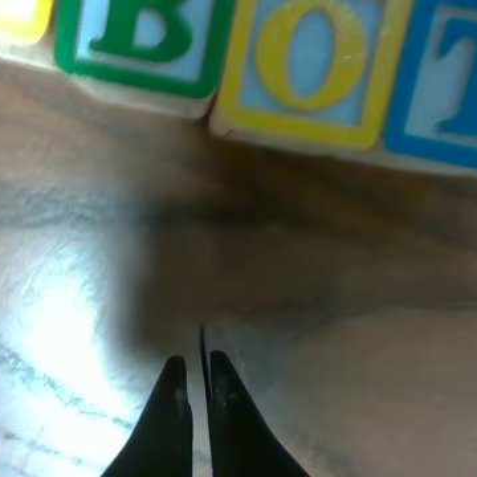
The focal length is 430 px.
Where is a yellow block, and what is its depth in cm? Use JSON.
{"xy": [293, 125], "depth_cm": 7.8}
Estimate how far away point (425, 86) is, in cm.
7.6
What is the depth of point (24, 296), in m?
0.114
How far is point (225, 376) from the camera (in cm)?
8.0
